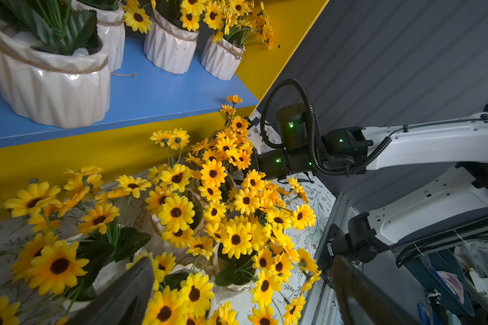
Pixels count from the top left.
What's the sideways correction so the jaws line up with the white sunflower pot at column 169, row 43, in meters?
left by 0.130

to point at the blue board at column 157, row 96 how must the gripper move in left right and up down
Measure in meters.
left by 0.144 and up by 0.040

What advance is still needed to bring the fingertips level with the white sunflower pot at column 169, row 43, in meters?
0.326

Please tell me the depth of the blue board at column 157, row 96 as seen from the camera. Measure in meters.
0.313

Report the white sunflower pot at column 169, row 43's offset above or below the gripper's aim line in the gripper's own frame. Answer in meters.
up by 0.116

